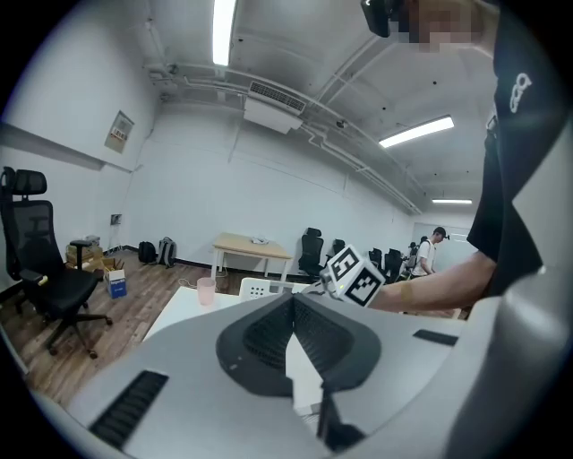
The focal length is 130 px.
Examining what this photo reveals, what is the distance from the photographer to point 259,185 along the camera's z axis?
2434mm

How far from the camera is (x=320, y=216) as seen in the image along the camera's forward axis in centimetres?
295.6

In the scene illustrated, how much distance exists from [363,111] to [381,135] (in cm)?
83.5

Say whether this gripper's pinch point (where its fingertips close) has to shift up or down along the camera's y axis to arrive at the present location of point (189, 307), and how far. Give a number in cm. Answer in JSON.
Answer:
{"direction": "down", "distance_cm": 25.5}

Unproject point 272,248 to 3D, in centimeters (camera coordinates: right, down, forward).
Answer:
(-25.3, 30.9, 201.5)

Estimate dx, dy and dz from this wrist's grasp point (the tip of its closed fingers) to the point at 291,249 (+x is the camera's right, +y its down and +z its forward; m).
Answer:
(0.034, 0.394, 2.698)

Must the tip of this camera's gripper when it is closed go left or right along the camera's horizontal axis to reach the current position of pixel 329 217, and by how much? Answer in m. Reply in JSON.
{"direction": "right", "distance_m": 0.930}

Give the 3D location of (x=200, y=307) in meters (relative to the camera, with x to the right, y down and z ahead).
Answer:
(-0.355, 0.317, 0.441)

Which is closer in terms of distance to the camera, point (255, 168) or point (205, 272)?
point (205, 272)

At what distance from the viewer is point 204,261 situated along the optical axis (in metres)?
2.240

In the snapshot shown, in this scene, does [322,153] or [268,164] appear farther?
[322,153]

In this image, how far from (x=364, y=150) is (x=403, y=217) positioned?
3264 mm

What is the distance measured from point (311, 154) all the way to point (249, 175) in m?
1.418

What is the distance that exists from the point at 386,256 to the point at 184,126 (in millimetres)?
5277

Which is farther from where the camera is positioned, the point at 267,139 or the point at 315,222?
the point at 315,222

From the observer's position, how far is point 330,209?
3.038 m

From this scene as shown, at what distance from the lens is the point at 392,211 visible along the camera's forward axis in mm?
3946

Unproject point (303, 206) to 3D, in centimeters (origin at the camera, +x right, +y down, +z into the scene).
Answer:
(30.5, -45.6, 279.4)

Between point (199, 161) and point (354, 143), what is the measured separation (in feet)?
10.850

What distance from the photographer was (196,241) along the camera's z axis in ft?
7.072

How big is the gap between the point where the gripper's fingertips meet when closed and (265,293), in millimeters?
339

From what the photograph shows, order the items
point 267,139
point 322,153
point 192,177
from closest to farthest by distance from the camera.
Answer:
point 192,177, point 267,139, point 322,153

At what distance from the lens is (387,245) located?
13.058 feet

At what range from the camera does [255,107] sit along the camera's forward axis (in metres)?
1.691

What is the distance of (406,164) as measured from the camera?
9.879ft

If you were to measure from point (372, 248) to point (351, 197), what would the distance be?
1.768m

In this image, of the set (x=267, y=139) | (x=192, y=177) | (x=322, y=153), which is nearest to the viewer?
(x=192, y=177)
